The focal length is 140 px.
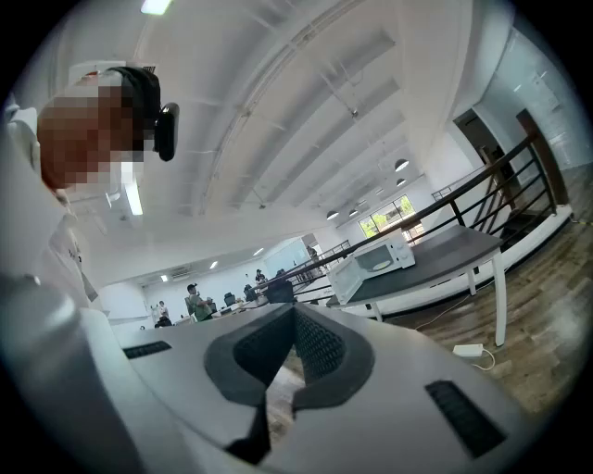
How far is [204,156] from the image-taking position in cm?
219.6

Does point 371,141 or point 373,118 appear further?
point 371,141

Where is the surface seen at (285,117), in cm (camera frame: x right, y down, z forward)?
(-16.6, -218.4, 212.0)

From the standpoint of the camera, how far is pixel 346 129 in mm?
2708

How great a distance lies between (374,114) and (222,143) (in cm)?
344.2

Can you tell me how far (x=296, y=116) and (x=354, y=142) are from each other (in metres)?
1.873

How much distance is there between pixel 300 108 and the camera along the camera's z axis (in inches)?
80.46

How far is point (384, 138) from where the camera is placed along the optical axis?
3196mm

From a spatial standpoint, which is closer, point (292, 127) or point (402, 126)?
point (292, 127)

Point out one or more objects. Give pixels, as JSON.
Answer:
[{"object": "grey table", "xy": [445, 248]}, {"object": "white microwave", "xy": [375, 262]}]

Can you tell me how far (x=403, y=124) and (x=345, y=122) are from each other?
81.57 inches

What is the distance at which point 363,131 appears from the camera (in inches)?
114.57

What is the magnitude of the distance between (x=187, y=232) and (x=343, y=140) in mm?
4719

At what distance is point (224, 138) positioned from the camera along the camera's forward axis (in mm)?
2052

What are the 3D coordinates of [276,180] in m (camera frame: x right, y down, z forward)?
(-0.490, -1.499, 3.588)

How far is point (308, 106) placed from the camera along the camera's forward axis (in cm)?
203.8

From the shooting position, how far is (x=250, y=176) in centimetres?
309.9
